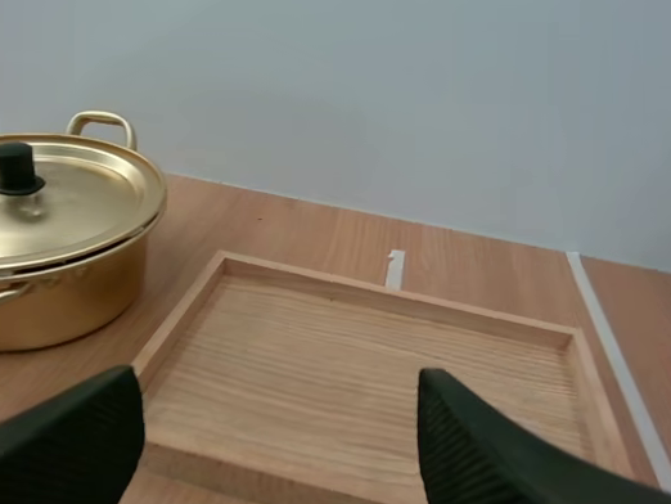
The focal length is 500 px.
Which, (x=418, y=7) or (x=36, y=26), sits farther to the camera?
(x=36, y=26)

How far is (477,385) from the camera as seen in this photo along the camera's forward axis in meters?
0.301

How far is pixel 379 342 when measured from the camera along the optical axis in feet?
1.058

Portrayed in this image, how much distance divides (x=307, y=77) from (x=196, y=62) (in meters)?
0.104

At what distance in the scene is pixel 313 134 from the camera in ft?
1.517

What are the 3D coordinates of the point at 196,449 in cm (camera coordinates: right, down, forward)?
(-6.4, 9.0, 22.6)

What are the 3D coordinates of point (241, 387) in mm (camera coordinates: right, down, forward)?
(-53, 76, 277)

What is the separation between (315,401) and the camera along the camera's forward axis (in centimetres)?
27.6

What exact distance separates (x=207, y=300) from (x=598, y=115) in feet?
1.134

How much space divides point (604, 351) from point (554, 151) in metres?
0.177

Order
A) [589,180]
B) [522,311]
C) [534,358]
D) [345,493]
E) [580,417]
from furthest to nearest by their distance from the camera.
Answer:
1. [589,180]
2. [522,311]
3. [534,358]
4. [580,417]
5. [345,493]

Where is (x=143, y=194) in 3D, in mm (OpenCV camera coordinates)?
(-124, -37, 320)

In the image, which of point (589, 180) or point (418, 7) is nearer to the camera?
point (418, 7)

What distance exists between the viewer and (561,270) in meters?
0.442

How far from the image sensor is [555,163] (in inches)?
17.14

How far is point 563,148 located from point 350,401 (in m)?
0.297

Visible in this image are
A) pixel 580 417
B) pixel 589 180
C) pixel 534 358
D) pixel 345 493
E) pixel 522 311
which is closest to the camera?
pixel 345 493

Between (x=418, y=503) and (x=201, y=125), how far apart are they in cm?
38.7

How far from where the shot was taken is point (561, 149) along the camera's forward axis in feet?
1.408

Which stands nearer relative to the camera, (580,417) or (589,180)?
(580,417)

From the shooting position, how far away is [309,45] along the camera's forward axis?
424 mm

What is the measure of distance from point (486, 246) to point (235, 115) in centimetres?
26.4

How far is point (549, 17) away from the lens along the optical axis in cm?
38.1
